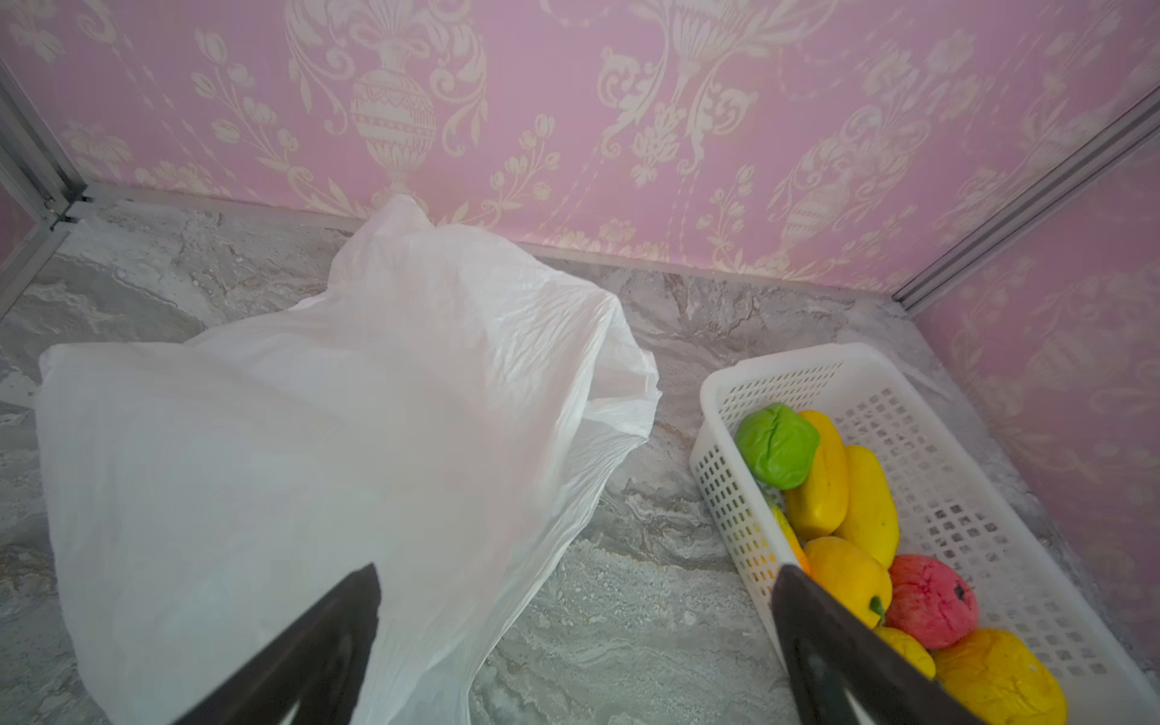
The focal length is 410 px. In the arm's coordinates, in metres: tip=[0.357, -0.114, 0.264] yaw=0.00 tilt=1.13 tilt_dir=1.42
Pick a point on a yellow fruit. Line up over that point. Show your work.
Yellow fruit: at (992, 675)
Where the gripper would land: (467, 653)
Error right in the picture: about 0.402 m
Error up in the picture: about -0.016 m
Picture right, in the arm's axes = (cos(yaw), sin(yaw)) = (cos(0.00), sin(0.00)) = (1.000, 0.000)
Picture up, in the arm's axes = (-sin(yaw), cos(yaw)) = (0.000, 1.000)
Move = error right * picture right + error up * picture up = 0.402 * (1.000, 0.000) + (-0.016) * (0.000, 1.000) = (0.402, -0.016) m
Goal = tip + move = (0.357, -0.114) + (0.402, -0.016) = (0.759, -0.130) m
Length of the move = sqrt(0.402^2 + (-0.016)^2) = 0.402 m
Already lined up (within 0.02 m)? 0.402 >= 0.02, so no
